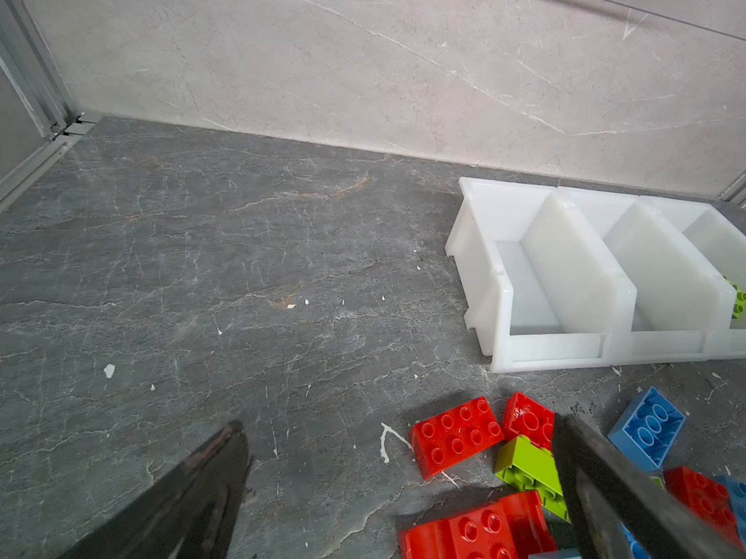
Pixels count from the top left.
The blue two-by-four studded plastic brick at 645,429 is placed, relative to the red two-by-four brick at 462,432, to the right in this shot.
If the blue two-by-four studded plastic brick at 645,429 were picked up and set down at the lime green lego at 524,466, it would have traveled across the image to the left.
